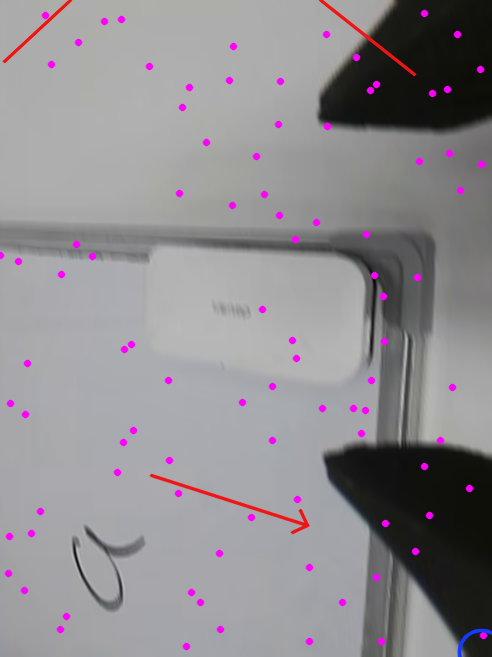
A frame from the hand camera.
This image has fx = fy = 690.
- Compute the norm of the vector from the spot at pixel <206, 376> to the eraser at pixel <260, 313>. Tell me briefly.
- 7 cm
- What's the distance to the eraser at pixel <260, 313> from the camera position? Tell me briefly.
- It's about 35 cm away.
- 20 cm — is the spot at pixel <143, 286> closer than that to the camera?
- no
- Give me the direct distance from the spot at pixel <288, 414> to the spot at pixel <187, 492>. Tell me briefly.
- 9 cm
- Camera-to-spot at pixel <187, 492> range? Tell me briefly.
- 42 cm, roughly.
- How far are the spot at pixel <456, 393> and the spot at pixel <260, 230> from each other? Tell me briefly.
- About 14 cm.
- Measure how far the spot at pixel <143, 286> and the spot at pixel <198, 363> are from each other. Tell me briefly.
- Estimated: 6 cm.
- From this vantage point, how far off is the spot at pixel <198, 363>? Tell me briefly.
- Somewhere near 41 cm.
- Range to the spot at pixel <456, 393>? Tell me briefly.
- Around 33 cm.
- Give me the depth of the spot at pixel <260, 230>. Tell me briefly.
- Maybe 39 cm.
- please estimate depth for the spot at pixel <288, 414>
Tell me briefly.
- Maybe 38 cm.
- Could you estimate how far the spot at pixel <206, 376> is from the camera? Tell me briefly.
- It's roughly 40 cm from the lens.
